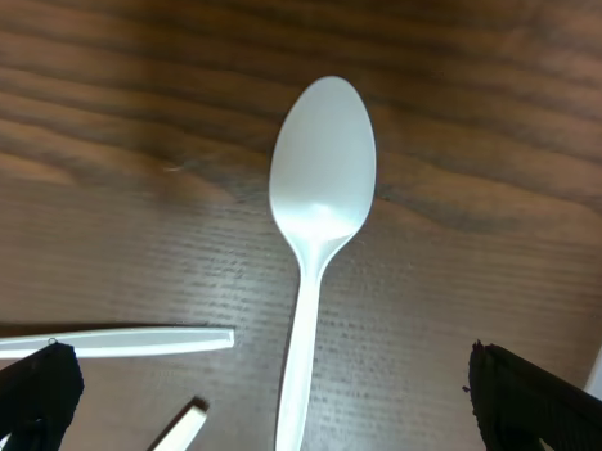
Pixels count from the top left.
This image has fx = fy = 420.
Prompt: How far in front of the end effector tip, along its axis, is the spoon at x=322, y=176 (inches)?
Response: 2.8

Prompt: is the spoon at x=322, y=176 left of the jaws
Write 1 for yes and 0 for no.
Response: 0

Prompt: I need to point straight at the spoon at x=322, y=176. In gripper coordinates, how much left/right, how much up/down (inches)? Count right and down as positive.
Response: [0.8, -0.8]

